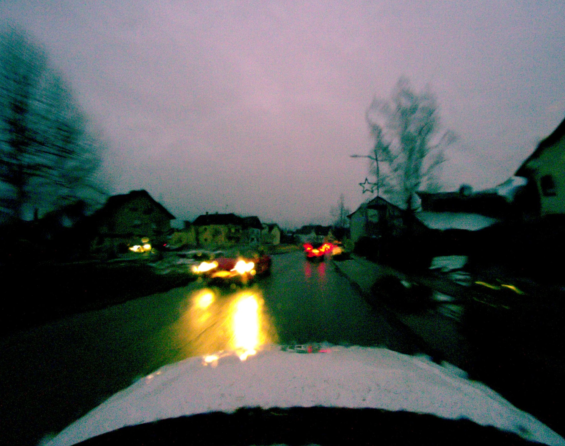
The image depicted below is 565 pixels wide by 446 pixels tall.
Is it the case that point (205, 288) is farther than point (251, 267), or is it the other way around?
point (251, 267)

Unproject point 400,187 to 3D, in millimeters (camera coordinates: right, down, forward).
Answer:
(3334, -991, 7484)

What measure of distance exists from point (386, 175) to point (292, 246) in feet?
148

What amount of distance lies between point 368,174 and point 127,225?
52549 mm

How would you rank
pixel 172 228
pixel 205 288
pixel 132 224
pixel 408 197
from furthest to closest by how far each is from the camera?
pixel 132 224
pixel 172 228
pixel 205 288
pixel 408 197

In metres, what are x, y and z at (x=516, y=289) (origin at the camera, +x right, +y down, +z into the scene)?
(2.23, 0.62, 2.41)

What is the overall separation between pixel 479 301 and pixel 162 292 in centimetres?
872

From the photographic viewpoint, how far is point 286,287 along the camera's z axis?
9.16 m

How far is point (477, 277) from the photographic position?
300 centimetres

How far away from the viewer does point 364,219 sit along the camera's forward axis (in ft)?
174

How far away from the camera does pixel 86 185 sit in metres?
10.5

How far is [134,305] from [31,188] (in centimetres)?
674

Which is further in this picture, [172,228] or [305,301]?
[172,228]

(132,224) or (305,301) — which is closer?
(305,301)

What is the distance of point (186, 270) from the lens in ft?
44.8

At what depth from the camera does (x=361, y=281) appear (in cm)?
1034

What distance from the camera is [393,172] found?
23.8 feet

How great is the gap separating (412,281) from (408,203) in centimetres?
220

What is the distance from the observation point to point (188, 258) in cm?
2161

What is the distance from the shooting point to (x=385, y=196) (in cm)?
676

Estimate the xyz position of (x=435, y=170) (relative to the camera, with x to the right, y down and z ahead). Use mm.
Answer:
(4061, -1354, 7033)

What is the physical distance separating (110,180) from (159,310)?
7311 millimetres

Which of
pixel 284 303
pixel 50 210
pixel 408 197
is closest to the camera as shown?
pixel 284 303
